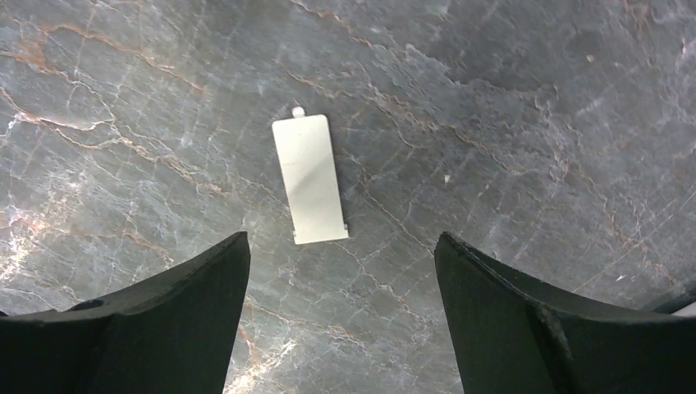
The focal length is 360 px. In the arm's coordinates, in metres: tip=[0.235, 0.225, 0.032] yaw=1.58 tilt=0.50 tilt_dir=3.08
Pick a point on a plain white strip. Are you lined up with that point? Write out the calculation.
Plain white strip: pixel (309, 179)
Going straight down, the gripper lands at: (341, 213)
Gap right in the picture ~ -0.014 m
Gap up in the picture ~ 0.018 m
Picture right, in the arm's axes = (cos(yaw), sin(yaw)) = (cos(1.58), sin(1.58)) = (-0.009, 1.000)
Picture up, in the arm's axes = (-sin(yaw), cos(yaw)) = (-1.000, -0.009)
Move = gap right * picture right + gap up * picture up = -0.014 * (-0.009, 1.000) + 0.018 * (-1.000, -0.009) = (-0.018, -0.014) m
Target = tip + move = (0.235, 0.225) + (-0.018, -0.014) = (0.217, 0.211) m
Length of the move = sqrt((-0.018)**2 + (-0.014)**2) = 0.023 m
Lined up (within 0.02 m)? 0.023 >= 0.02, so no
